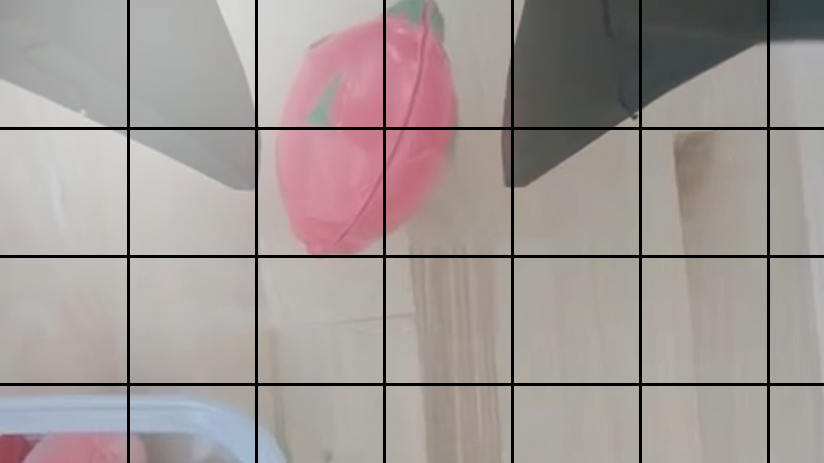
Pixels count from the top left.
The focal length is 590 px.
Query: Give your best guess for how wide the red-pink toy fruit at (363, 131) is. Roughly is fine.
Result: 5 centimeters
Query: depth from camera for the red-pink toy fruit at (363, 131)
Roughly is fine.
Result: 15 centimeters
